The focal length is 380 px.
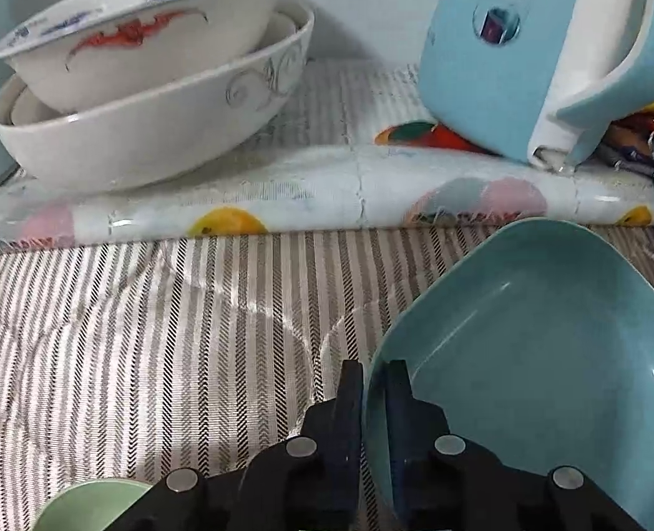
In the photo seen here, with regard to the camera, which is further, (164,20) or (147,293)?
(147,293)

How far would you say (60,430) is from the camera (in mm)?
129

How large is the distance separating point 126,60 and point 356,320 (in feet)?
0.484

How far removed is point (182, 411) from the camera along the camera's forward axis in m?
0.140

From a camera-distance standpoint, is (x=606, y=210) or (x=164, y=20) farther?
(x=606, y=210)

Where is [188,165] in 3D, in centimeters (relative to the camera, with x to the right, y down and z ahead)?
(-6.4, -4.6, 16.6)

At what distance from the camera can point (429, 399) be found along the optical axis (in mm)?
125

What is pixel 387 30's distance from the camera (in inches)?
11.04

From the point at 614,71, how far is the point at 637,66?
0.58 inches

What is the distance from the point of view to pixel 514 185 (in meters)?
0.177

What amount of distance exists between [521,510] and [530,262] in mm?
106

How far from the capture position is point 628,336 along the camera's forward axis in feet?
0.429

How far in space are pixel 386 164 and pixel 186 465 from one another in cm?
16.4

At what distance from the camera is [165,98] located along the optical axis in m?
0.124

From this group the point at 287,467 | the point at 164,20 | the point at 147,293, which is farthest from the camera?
the point at 147,293

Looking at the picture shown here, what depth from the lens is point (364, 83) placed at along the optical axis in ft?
0.884

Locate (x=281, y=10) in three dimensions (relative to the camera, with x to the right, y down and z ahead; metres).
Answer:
(-0.031, -0.151, 0.191)

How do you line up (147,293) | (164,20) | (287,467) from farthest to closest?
(147,293) > (164,20) > (287,467)

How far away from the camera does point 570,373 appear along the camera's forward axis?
0.130m

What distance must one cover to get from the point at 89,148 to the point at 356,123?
0.540 feet

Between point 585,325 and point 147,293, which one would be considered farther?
point 147,293

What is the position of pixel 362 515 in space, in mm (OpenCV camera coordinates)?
(11, 92, 120)

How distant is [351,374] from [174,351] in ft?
0.282
